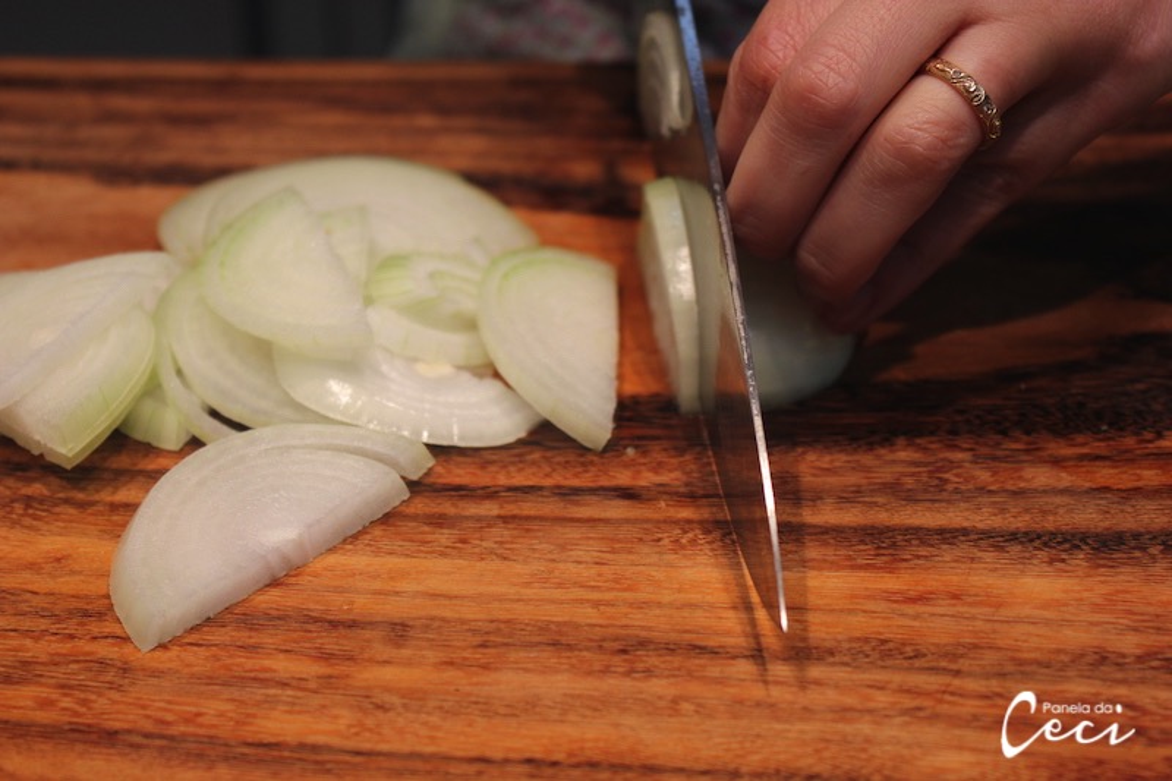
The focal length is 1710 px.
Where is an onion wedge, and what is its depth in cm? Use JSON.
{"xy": [248, 520], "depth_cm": 31.9}
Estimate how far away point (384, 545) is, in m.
0.326
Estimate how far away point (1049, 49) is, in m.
0.321
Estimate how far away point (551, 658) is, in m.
0.303
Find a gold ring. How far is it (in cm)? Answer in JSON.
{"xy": [969, 94], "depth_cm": 31.7}
